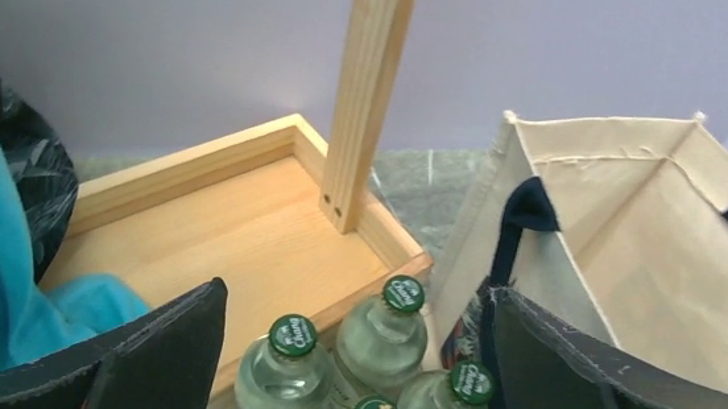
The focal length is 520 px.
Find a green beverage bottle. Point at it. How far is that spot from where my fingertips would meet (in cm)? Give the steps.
Where the fingertips would meet: at (358, 297), depth ≈ 14.9 cm
Green beverage bottle: at (383, 337), depth ≈ 34.3 cm
Forward = object depth - fingertip depth = 34.3 - 14.9 = 19.4 cm
Right of the fingertips ≈ 0.8 cm
Down from the fingertips ≈ 5.0 cm
Straight-line distance = √(forward² + right² + down²) = √(19.4² + 0.8² + 5.0²) = 20.0 cm
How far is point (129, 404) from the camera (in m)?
0.094
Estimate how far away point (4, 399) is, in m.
0.067
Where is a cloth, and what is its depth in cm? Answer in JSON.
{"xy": [13, 325], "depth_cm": 36.6}
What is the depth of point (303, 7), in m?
0.483
